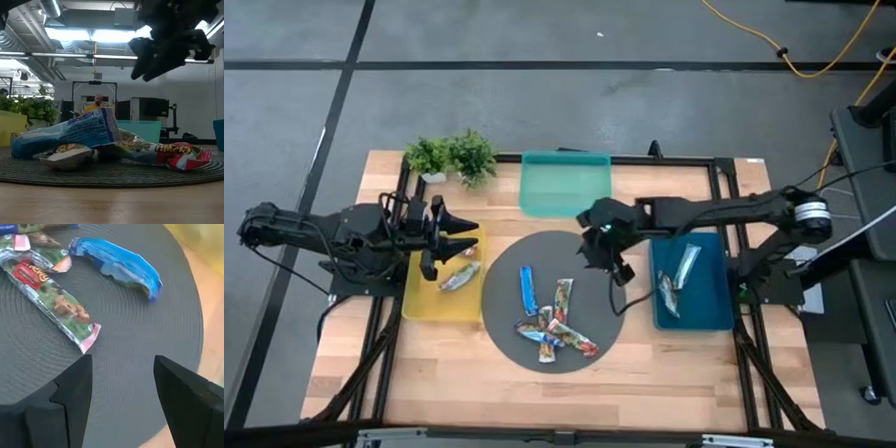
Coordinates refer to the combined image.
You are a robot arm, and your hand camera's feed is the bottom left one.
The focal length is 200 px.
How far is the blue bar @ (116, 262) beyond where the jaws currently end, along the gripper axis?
0.156 m
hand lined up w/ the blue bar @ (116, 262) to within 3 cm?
Nope
